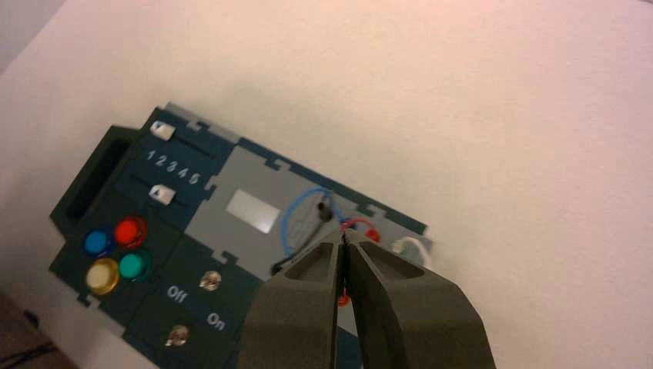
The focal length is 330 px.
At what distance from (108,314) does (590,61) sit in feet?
1.917

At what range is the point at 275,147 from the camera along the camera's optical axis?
41.4 cm

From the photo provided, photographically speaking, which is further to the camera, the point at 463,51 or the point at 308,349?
the point at 463,51

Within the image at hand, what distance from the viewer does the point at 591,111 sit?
0.368 metres

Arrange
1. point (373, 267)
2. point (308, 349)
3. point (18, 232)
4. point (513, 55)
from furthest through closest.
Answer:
point (18, 232) → point (513, 55) → point (373, 267) → point (308, 349)

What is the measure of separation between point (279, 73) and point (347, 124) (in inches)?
4.88

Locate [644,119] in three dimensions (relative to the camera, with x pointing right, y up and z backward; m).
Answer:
(0.351, 0.069, -0.357)

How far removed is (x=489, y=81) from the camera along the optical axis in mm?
396

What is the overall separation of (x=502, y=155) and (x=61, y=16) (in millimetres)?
704

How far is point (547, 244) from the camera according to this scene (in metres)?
0.338

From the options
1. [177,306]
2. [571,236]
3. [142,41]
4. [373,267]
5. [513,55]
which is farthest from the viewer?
[142,41]

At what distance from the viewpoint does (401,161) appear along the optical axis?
385 mm

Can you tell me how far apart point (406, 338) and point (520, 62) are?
17.12 inches

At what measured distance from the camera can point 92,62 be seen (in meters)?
0.501

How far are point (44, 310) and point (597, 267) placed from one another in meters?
0.632

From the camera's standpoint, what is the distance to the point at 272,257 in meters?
0.292

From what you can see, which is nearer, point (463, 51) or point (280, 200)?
point (280, 200)

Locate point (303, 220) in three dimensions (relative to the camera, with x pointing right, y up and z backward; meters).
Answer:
(-0.020, -0.034, -0.296)

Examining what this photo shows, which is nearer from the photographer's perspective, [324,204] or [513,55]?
[324,204]

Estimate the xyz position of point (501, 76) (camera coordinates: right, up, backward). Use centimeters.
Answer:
(21.5, 13.0, -39.6)

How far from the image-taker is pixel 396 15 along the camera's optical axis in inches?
17.39

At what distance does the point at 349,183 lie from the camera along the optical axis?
0.387m

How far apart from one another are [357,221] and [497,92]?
0.251m
